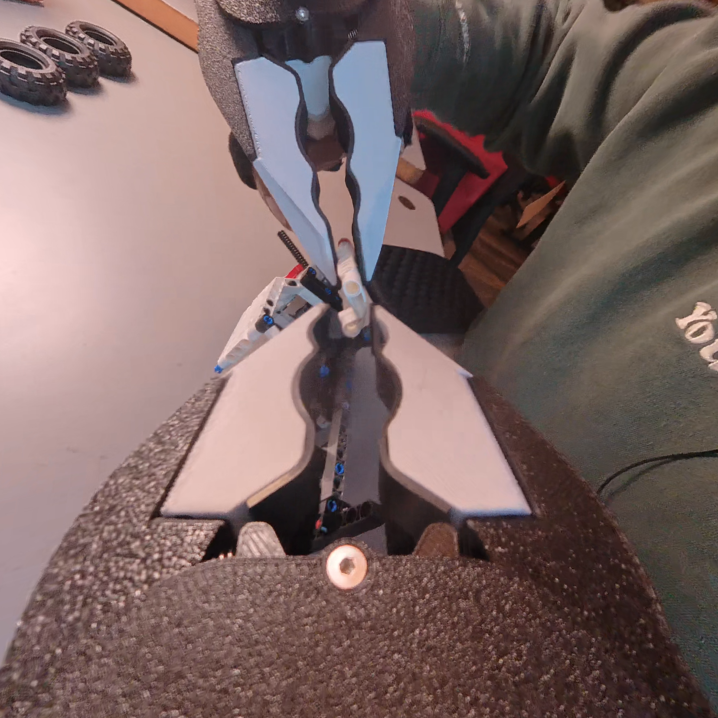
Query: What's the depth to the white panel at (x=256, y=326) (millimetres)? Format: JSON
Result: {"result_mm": 187}
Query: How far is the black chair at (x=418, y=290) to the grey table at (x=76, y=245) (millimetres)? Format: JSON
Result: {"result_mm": 310}
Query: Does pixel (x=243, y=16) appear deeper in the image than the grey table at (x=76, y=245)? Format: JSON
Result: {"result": false}
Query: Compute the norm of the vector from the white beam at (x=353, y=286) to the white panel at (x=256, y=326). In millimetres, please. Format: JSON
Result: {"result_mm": 75}
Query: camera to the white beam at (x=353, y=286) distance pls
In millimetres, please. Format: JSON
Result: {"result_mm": 136}
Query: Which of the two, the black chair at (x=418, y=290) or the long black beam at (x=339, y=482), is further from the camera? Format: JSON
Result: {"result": "black chair"}
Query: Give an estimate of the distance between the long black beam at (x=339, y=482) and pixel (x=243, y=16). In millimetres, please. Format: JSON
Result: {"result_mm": 206}
